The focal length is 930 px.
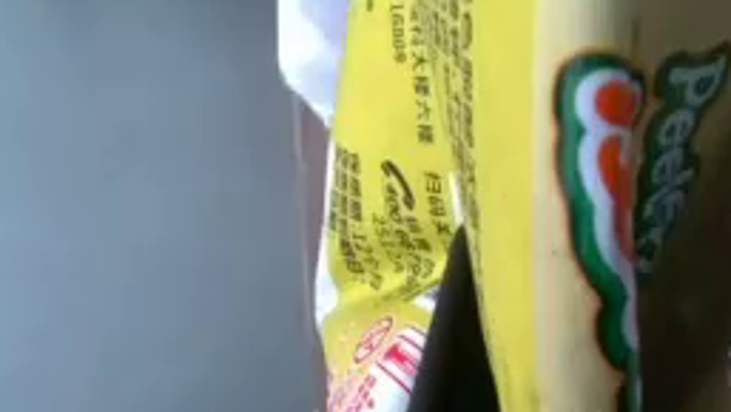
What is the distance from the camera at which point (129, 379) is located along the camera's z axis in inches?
50.99

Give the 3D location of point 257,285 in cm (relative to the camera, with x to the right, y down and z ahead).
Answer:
(-15.6, 12.1, 140.8)

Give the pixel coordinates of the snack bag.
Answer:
[689,211]

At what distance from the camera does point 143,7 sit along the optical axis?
1942 millimetres

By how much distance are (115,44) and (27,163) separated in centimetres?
34.7

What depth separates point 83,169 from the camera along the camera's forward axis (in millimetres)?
1607

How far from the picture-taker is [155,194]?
155.8 cm

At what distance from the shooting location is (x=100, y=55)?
1.826 meters

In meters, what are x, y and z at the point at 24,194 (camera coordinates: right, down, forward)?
(-0.543, -0.014, 1.567)

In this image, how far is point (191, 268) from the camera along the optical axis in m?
1.437

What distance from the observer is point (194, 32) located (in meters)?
1.878

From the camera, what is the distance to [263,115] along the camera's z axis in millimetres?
1697
